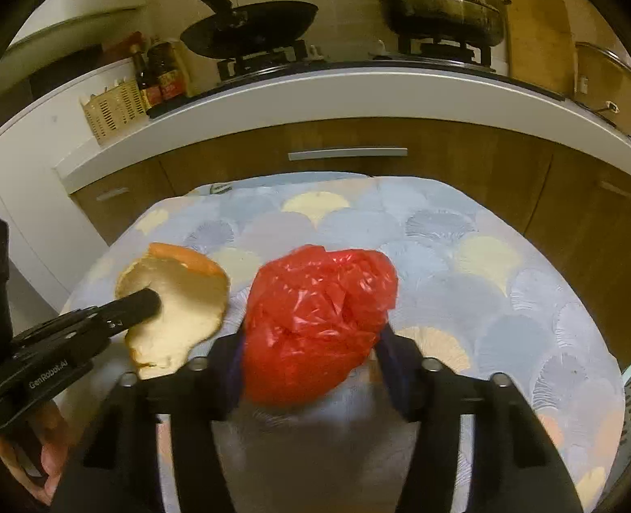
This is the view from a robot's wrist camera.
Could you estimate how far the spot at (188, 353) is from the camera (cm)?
13 centimeters
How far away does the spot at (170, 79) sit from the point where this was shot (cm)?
56 centimeters
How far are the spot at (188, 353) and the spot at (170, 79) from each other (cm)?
88 centimeters
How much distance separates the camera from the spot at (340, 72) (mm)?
217 millimeters
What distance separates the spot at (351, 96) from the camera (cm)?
22 centimeters
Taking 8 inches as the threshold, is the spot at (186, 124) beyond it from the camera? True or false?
True
